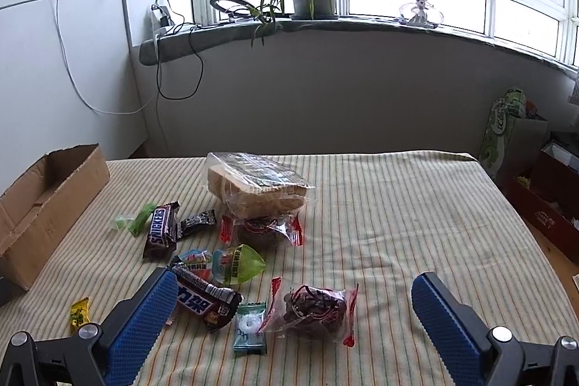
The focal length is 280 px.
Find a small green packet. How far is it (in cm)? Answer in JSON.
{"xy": [248, 319], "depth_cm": 21.1}
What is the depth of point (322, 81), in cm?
72.8
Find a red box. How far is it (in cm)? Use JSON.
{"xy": [535, 209], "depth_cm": 57.9}
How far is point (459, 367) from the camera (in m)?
0.06
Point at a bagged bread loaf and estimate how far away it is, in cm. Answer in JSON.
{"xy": [256, 186], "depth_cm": 27.2}
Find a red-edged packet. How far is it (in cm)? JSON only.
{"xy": [317, 313], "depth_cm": 18.8}
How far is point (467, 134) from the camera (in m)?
0.77
